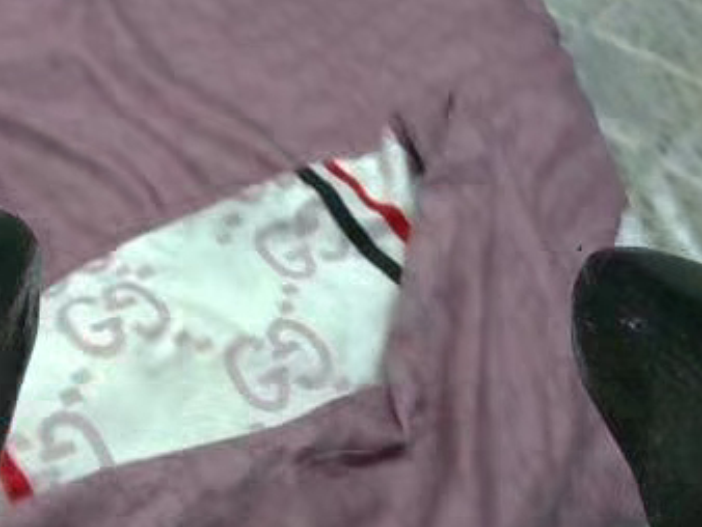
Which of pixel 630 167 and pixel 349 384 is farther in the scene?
pixel 630 167

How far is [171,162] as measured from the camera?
395mm

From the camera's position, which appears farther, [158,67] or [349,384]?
[158,67]

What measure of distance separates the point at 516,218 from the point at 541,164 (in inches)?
4.49

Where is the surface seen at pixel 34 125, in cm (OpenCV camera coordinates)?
(-15.4, -6.7, 39.4)

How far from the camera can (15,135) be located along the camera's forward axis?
388 millimetres

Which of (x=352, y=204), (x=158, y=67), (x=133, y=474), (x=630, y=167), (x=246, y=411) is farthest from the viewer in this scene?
(x=630, y=167)

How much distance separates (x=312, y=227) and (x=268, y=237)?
20mm

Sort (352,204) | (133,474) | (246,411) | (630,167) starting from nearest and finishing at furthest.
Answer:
1. (133,474)
2. (246,411)
3. (352,204)
4. (630,167)

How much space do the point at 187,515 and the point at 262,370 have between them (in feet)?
0.230

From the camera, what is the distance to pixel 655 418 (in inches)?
3.56

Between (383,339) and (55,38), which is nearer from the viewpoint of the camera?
(383,339)

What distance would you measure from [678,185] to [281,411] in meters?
0.310

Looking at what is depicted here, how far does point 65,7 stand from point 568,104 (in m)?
0.288

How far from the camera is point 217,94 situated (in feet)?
1.438

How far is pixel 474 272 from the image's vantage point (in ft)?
1.039

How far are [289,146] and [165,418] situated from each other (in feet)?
0.617

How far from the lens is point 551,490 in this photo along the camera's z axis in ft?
0.968

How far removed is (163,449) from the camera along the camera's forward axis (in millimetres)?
269

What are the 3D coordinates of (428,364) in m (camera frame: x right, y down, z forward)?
(0.025, 0.034, 0.297)

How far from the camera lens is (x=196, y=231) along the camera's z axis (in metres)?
0.336

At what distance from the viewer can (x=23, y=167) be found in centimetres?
37.7

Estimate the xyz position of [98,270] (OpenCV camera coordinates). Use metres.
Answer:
(-0.096, 0.003, 0.312)
